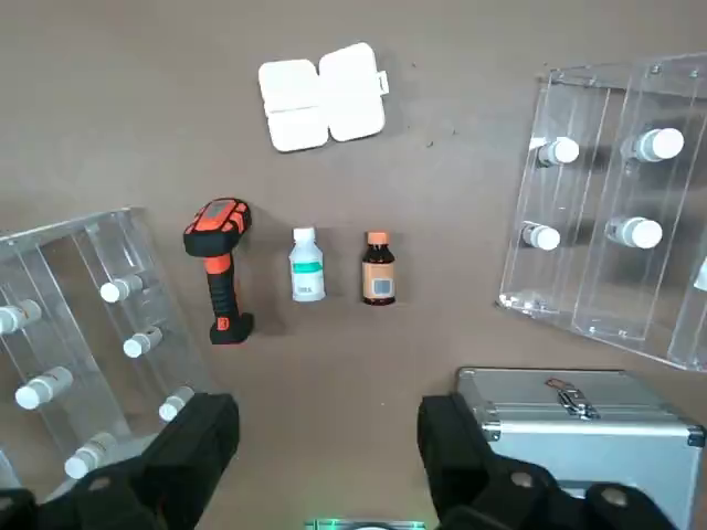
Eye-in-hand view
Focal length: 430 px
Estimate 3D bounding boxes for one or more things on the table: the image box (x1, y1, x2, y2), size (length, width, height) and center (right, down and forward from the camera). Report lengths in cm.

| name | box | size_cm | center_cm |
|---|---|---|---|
| white plastic bottle | [606, 216, 663, 250] | [3.2, 3.0, 13.2] | [31.9, -4.7, 51.2] |
| white plastic bottle | [538, 137, 580, 167] | [3.1, 2.9, 6.0] | [25.5, -14.1, 53.4] |
| red black cordless screwdriver | [183, 198, 254, 344] | [18.5, 6.4, 9.8] | [-17.3, 0.7, 57.7] |
| white plastic bottle | [15, 367, 73, 410] | [3.3, 3.0, 15.3] | [-39.1, 14.7, 59.4] |
| white plastic bottle | [523, 222, 561, 252] | [3.0, 2.8, 6.1] | [24.2, -3.9, 55.5] |
| brown medicine bottle | [362, 232, 395, 306] | [9.7, 4.2, 4.2] | [3.5, 0.3, 58.9] |
| white plastic bottle | [289, 227, 326, 303] | [10.1, 4.4, 4.3] | [-6.3, -0.3, 59.5] |
| white plastic bottle | [99, 275, 144, 304] | [3.0, 2.9, 5.8] | [-33.0, 3.2, 61.5] |
| white plastic bottle | [123, 326, 163, 359] | [3.0, 2.9, 5.8] | [-30.7, 11.1, 62.8] |

